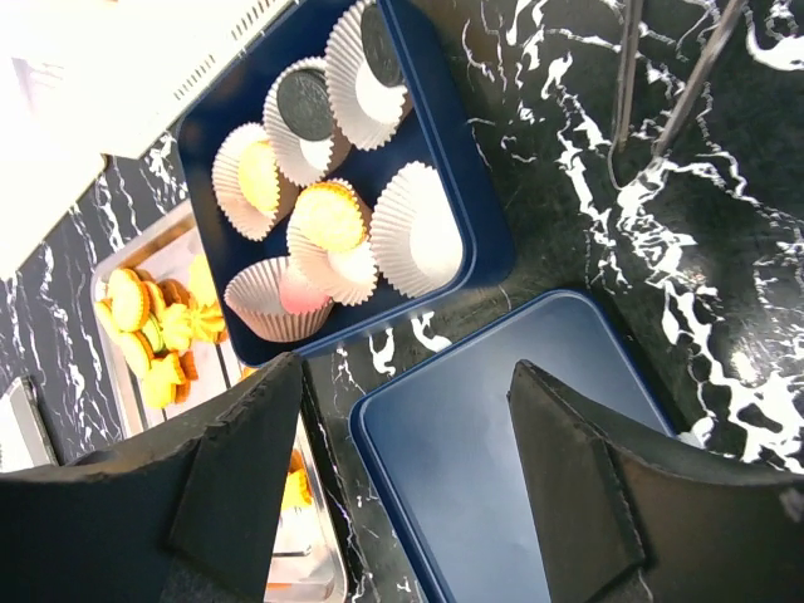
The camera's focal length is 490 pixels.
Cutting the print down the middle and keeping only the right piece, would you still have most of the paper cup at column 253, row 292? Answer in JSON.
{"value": "no"}
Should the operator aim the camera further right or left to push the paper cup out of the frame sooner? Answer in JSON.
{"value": "right"}
